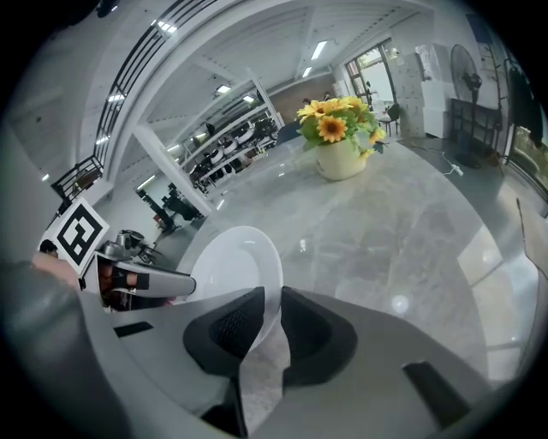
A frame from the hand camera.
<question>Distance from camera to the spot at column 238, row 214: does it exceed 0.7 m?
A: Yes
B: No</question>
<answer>B</answer>
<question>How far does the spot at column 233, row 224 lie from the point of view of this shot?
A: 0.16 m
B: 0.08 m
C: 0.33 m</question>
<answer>C</answer>
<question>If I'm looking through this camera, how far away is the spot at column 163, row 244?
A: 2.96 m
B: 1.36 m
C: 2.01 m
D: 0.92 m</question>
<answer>A</answer>
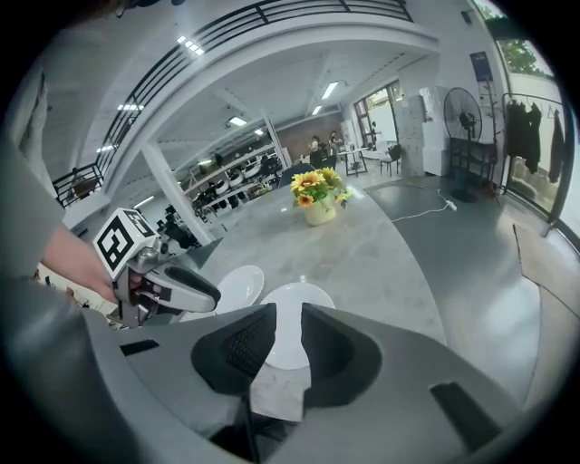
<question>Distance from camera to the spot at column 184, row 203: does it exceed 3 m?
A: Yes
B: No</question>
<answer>B</answer>
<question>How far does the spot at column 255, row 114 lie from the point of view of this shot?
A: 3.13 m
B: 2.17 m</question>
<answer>A</answer>
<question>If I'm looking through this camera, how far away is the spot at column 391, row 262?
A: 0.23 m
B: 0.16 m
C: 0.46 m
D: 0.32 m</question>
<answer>A</answer>
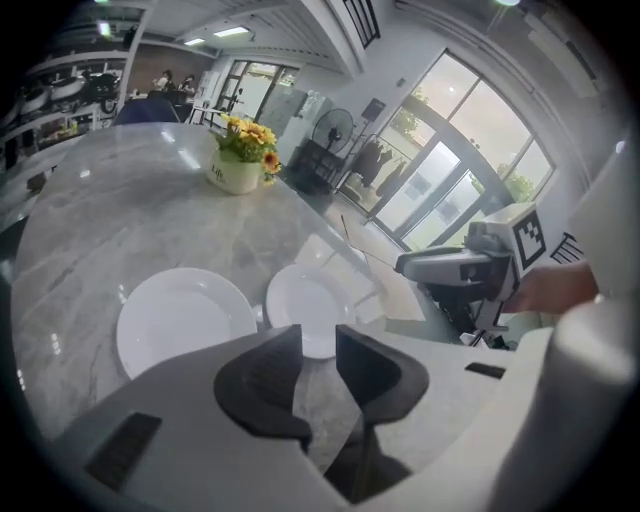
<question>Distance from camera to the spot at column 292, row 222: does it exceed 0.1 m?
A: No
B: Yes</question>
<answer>B</answer>
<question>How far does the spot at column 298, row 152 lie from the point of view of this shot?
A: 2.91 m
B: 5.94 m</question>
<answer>A</answer>
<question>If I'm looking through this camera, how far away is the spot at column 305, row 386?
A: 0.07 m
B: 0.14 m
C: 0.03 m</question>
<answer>B</answer>
